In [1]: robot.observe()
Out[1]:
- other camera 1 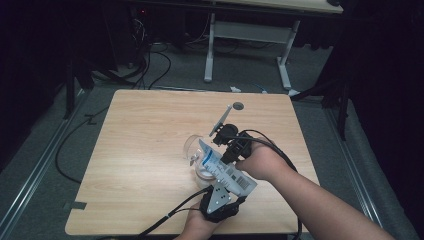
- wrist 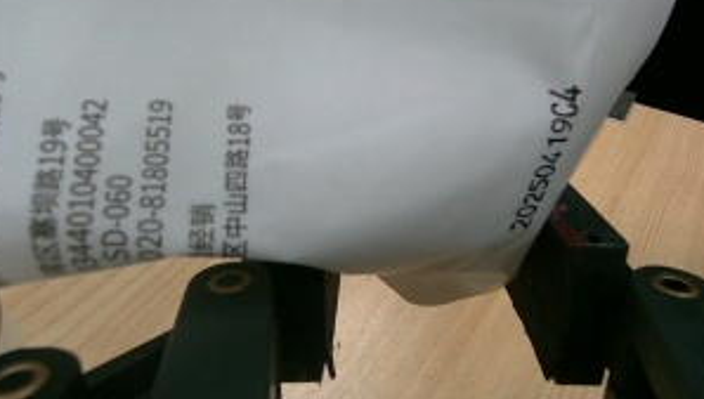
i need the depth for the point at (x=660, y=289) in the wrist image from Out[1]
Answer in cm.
6.9 centimetres
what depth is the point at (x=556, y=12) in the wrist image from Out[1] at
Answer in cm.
6.2 centimetres
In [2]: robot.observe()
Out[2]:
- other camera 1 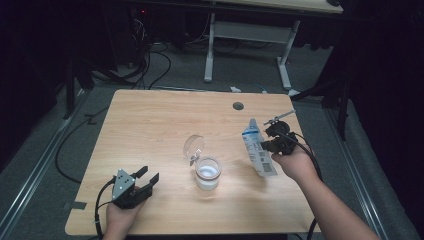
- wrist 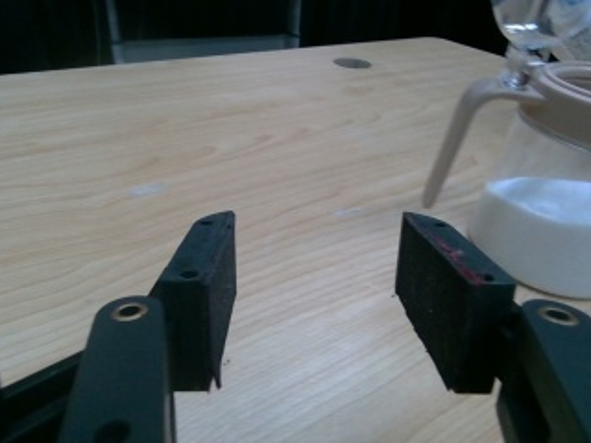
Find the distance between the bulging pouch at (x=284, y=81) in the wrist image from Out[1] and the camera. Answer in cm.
6.2 centimetres
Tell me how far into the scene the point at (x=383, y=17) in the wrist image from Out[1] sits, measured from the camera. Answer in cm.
6.2 centimetres
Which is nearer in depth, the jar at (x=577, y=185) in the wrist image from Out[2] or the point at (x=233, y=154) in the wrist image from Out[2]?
The jar at (x=577, y=185) in the wrist image from Out[2]
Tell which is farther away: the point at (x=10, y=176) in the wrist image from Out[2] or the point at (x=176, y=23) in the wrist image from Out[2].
The point at (x=176, y=23) in the wrist image from Out[2]
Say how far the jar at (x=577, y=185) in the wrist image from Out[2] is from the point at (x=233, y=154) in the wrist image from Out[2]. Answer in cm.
21.0 centimetres
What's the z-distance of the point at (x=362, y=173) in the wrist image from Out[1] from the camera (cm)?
6.3 centimetres
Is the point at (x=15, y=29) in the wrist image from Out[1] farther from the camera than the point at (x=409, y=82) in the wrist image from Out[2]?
No
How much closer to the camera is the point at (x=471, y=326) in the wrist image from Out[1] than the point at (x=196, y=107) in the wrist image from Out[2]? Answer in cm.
16.7 centimetres
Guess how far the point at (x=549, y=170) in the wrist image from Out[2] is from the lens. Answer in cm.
18.1 centimetres
